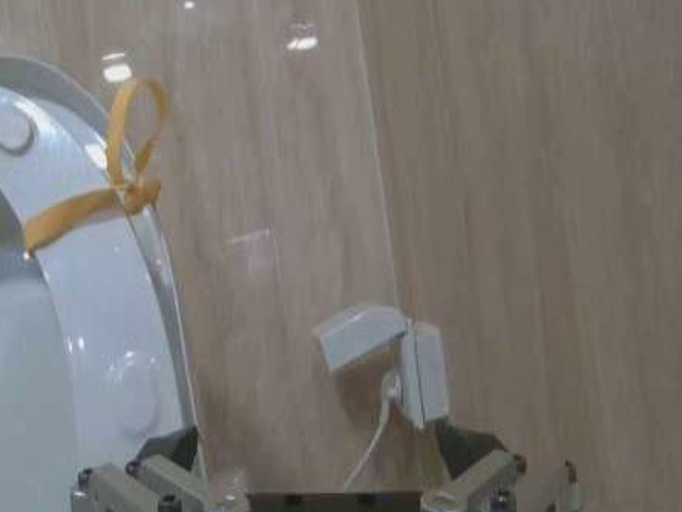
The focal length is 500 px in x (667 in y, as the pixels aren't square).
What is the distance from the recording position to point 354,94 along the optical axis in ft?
2.52

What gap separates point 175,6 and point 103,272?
479mm

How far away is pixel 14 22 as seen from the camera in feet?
2.29

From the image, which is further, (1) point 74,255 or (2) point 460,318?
(2) point 460,318

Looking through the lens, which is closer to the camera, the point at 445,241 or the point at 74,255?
the point at 74,255

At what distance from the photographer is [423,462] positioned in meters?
0.72

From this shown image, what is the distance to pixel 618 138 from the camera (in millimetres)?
335

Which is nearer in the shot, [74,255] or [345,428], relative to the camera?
[74,255]

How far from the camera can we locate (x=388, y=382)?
0.70 m

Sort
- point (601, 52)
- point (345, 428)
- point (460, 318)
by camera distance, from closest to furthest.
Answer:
point (601, 52) < point (460, 318) < point (345, 428)

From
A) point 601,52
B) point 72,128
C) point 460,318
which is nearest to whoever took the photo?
point 601,52

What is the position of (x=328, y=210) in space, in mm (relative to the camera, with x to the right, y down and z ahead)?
(-19, -51, 744)

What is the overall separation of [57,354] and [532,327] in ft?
1.42

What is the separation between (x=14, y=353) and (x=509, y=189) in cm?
47.0

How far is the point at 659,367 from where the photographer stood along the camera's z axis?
0.32 metres

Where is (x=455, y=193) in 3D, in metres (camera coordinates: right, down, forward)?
(0.127, -0.052, 0.566)

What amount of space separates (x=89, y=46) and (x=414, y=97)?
1.568 feet

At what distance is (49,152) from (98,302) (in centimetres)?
11.4

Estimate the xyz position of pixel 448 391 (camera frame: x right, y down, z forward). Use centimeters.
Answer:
(13.4, 12.8, 63.0)

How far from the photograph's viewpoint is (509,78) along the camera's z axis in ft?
1.47

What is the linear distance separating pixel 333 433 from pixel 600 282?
0.43 m

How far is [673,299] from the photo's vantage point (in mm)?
306

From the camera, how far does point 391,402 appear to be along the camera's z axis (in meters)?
0.71
